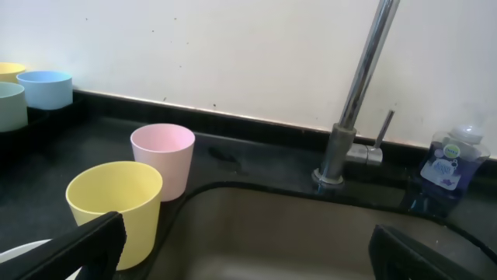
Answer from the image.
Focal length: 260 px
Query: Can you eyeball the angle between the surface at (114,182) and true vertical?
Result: 11°
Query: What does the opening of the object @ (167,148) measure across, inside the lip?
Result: 6.5 cm
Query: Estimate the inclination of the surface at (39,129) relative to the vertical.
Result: 1°
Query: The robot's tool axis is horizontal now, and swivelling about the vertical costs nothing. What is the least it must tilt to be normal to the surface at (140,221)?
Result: 4°
